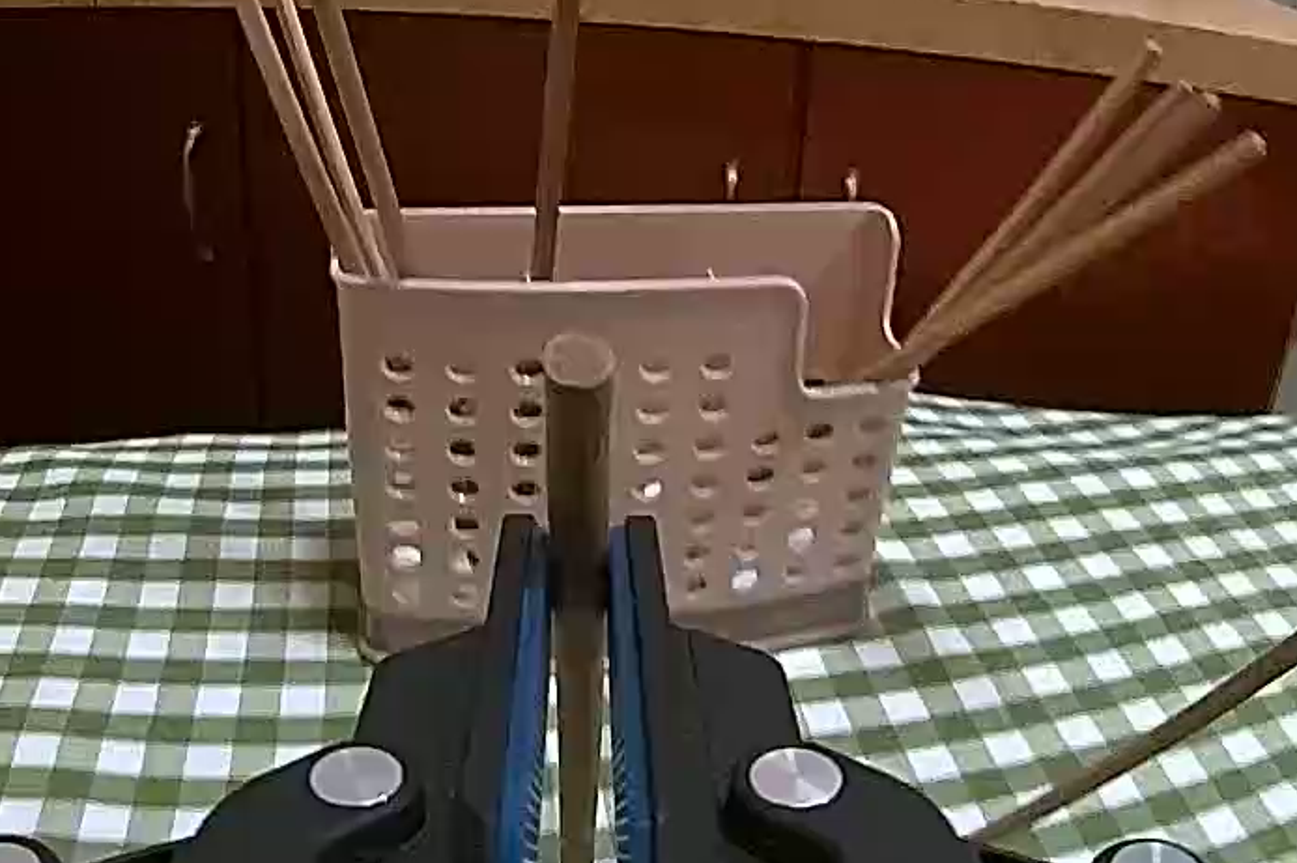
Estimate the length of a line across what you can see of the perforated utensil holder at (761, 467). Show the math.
True span ≈ 17.5 cm
Opposite edges: (350, 430), (898, 421)
Span in pixels = √((898 − 350)² + (430 − 421)²) = 548 px
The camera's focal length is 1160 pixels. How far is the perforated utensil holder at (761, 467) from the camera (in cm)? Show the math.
Depth = focal length × true span ÷ span in pixels = 1160 × 17.5 ÷ 548 = 37.0 cm
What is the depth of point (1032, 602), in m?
0.417
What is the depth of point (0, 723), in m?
0.327
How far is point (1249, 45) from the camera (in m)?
0.607
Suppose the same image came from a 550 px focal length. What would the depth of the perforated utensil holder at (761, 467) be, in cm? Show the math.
Depth = focal length × true span ÷ span in pixels = 550 × 17.5 ÷ 548 = 17.6 cm
